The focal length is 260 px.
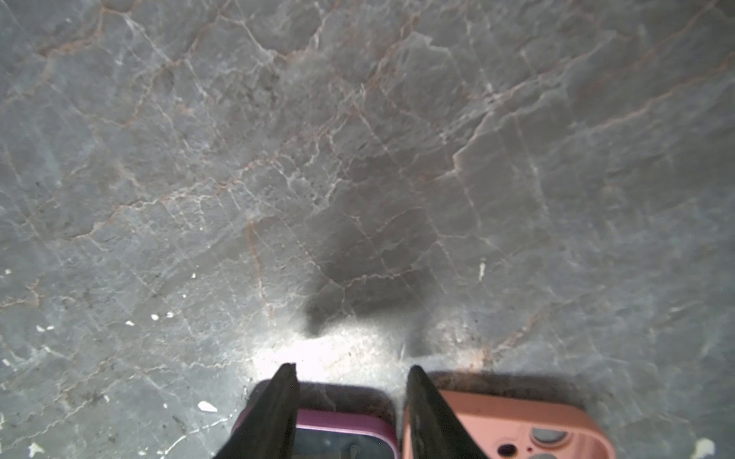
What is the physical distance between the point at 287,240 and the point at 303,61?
0.059 metres

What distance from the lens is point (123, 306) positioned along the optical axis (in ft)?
0.374

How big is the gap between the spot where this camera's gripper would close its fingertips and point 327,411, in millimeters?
36

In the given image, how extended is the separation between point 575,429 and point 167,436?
182 millimetres

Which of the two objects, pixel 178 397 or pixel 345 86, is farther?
pixel 178 397

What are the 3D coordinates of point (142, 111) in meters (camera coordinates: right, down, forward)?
(-0.078, -0.041, 0.095)

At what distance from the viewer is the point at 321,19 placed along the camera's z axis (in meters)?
0.083

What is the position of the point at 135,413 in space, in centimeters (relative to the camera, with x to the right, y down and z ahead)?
(-10.8, 8.5, 12.7)

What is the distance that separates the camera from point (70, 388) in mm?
128

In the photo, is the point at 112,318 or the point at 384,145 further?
the point at 112,318

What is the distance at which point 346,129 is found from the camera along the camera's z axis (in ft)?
0.293

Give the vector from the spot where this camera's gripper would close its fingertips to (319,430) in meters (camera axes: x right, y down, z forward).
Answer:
(-0.015, 0.030, 0.015)

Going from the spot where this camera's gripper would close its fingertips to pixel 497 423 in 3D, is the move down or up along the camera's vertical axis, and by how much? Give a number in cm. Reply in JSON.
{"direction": "down", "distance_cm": 2.0}

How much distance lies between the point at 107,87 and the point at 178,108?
0.090 feet

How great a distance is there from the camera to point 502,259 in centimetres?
9.4

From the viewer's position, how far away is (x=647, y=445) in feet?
0.348

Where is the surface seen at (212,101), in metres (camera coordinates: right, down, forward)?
(-0.050, -0.042, 0.091)

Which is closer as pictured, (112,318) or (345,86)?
(345,86)

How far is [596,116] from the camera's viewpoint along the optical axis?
0.268 feet

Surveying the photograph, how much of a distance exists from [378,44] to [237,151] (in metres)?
0.060

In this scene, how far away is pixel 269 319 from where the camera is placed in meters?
0.109

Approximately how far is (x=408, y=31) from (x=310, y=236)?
7.2 centimetres

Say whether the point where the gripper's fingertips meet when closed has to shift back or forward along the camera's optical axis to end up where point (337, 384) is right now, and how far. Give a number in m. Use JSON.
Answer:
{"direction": "forward", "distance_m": 0.018}

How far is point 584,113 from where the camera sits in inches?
3.23

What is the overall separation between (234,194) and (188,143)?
2.4 cm
